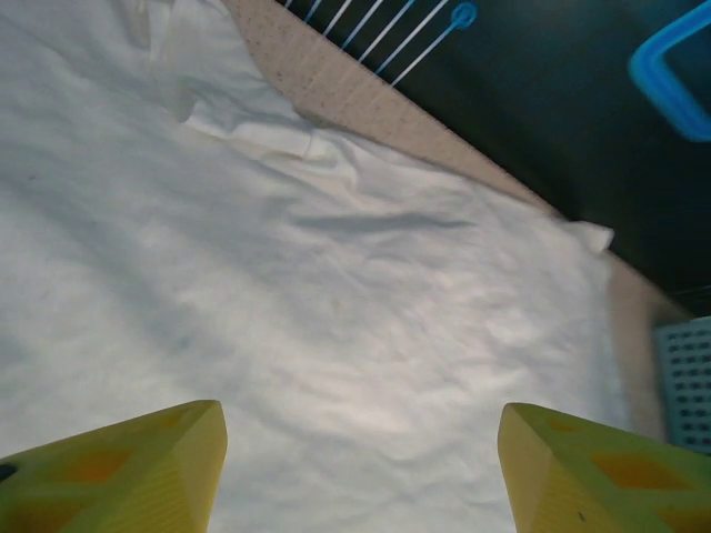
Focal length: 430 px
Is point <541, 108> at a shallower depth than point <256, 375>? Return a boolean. False
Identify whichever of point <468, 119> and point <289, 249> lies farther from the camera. Point <468, 119>
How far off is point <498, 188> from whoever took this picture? 438 mm
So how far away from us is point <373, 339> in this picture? 305 mm
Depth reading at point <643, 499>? 58 mm
